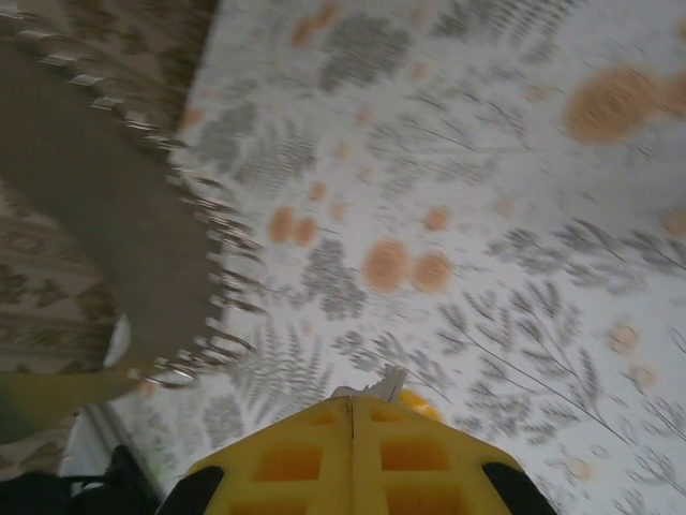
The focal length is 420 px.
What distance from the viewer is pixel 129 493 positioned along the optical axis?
475mm

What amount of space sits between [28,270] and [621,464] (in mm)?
759

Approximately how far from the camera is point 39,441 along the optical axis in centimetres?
68.6

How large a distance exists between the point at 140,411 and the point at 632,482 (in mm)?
545

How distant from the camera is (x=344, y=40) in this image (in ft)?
1.391

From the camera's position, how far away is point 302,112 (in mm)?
445

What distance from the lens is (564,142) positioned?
24.6cm

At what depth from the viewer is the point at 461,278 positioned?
0.273m

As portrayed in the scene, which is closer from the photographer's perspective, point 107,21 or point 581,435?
point 581,435

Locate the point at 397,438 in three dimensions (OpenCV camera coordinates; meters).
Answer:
(0.009, 0.031, 0.071)

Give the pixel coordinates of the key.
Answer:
(388,384)

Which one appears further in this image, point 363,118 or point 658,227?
point 363,118

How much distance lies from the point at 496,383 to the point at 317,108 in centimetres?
31.4

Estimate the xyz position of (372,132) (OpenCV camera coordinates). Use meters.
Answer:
(0.023, -0.108, 0.363)

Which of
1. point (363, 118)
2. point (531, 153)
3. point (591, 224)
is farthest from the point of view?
point (363, 118)

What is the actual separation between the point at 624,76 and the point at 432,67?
0.143 meters

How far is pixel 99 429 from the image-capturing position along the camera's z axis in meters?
0.627

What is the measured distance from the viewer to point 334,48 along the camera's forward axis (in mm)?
431
